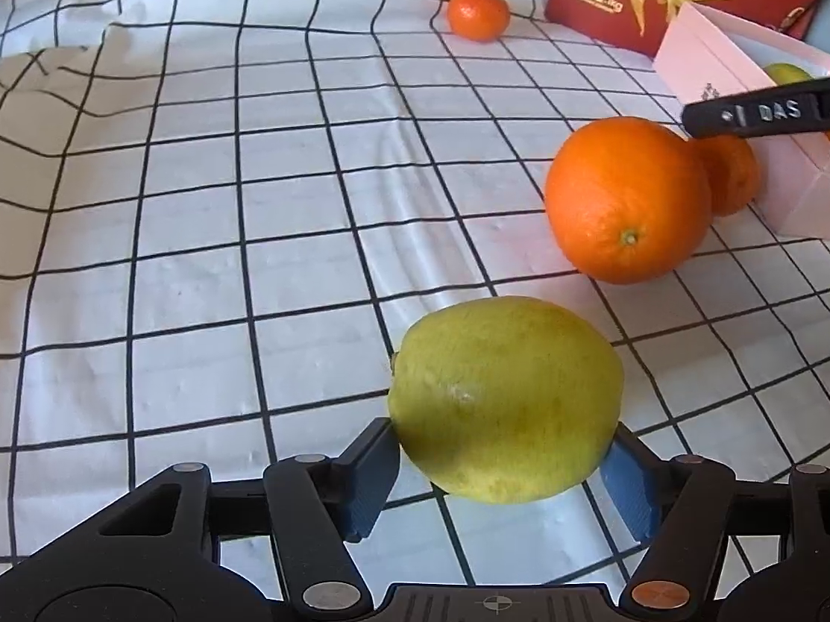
(1) Is the yellow-green fruit at (503, 391) supposed to come closer to the camera or go farther from the camera to get to the pink box at (814, 192)?
Solution: farther
(2) Could you check if the yellow-green fruit at (503, 391) is to the left or right of the pink box at (814, 192) in this image?
Solution: left
(3) With the gripper camera view in mind, would the yellow-green fruit at (503, 391) be wider than 90 millimetres? True or false?
Solution: false
(4) which way does the yellow-green fruit at (503, 391) move in the image to get to the pink box at (814, 192), up or down?
Solution: up
